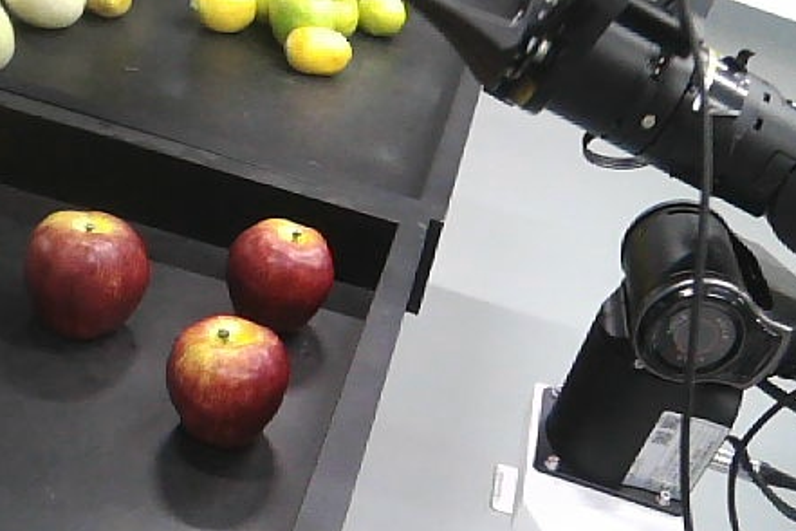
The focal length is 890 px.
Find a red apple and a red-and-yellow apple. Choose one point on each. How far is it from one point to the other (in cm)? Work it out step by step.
Red apple: at (85, 268), depth ≈ 57.8 cm
Red-and-yellow apple: at (278, 277), depth ≈ 63.5 cm
Gap in the image plane ≈ 11.2 cm
Depth gap = 63.5 − 57.8 = 5.7 cm
Distance = √(gap in the image plane² + depth gap²) = √(11.2² + 5.7²) = 12.6 cm
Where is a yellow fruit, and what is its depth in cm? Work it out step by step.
Location: (318, 51)
Edge pixels: (286, 51), (351, 51)
Size in pixels = 351 − 286 = 65 px
Actual size ≈ 7.6 cm
Depth = focal length × actual size ÷ size in pixels = 890 × 7.6 ÷ 65 = 104.1 cm
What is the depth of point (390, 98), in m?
1.096
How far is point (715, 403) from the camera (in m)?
0.486
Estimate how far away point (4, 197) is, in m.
0.733
